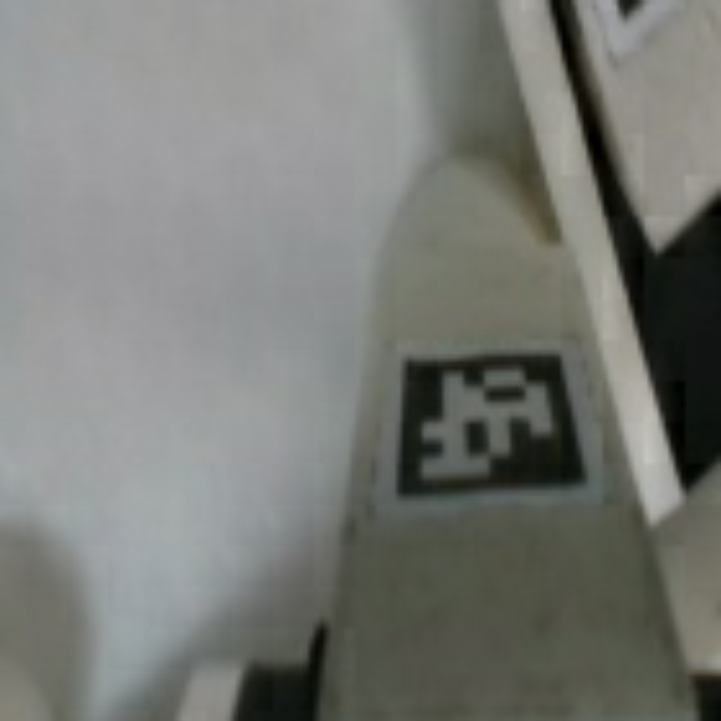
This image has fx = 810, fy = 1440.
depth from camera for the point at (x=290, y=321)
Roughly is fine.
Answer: 16 centimetres
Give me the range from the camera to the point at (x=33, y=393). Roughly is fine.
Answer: 17 centimetres
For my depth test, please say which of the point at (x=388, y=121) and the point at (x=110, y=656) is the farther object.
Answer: The point at (x=110, y=656)
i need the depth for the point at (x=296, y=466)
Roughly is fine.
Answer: 17 centimetres
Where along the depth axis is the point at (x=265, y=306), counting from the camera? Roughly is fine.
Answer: 16 centimetres
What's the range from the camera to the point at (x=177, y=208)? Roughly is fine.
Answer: 16 centimetres
